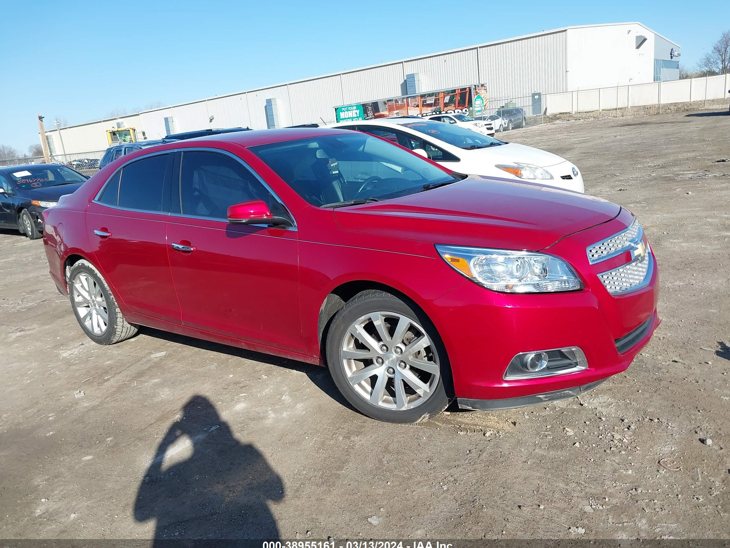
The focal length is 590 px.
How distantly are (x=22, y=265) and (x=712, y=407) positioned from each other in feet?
34.0

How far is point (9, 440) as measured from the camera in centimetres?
383

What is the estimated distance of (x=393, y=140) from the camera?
8976 mm

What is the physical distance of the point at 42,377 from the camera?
4.85m

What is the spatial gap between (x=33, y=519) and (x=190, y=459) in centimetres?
81

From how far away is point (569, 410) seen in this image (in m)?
3.42

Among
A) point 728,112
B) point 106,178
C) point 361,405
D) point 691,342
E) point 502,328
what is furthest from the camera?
point 728,112

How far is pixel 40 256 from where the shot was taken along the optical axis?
10.8m

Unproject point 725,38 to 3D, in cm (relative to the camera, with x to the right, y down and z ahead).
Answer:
(4721, -3087, 7700)

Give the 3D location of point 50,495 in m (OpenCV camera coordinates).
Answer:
(-1.70, 1.20, 3.16)

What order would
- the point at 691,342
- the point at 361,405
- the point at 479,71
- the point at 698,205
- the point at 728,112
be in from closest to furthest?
the point at 361,405 → the point at 691,342 → the point at 698,205 → the point at 728,112 → the point at 479,71

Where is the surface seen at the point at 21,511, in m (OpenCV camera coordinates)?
(-1.79, 1.24, 3.05)

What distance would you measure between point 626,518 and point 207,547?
72.4 inches

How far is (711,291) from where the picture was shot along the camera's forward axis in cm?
506

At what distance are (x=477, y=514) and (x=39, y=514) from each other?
87.4 inches

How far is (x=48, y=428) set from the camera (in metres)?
3.95

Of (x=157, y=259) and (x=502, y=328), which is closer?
(x=502, y=328)

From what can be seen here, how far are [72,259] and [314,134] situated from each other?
263 centimetres

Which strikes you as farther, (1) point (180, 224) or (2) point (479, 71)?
(2) point (479, 71)

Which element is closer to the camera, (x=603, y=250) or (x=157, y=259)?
(x=603, y=250)

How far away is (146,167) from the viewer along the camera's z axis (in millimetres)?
4695

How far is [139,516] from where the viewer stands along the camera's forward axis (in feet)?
9.52

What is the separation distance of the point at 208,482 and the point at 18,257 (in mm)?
9654
